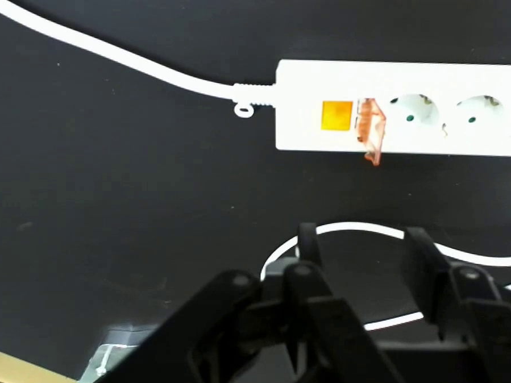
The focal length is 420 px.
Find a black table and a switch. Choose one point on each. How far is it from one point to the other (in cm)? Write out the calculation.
Black table: pixel (91, 187), depth ≈ 35.9 cm
Switch: pixel (337, 115), depth ≈ 27.4 cm
Gap in the image plane ≈ 20.5 cm
Depth gap = 35.9 − 27.4 = 8.5 cm
Total distance = √(gap in the image plane² + depth gap²) = √(20.5² + 8.5²) = 22.2 cm
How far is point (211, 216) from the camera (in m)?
0.376
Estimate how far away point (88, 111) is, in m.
0.312
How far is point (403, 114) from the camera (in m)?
0.278
